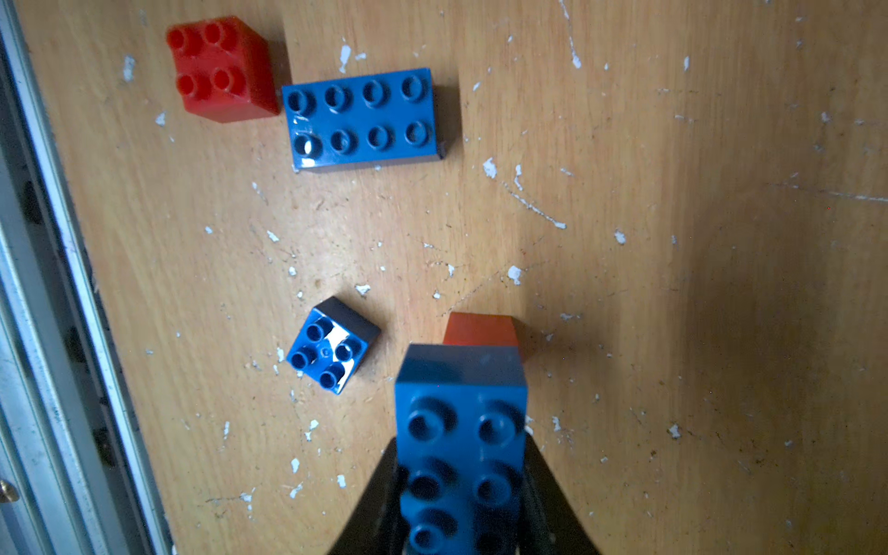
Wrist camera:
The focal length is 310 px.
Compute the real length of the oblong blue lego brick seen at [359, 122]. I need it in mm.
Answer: 64
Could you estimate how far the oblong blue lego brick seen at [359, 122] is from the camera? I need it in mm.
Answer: 131
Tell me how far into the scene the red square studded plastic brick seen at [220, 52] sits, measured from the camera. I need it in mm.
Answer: 132
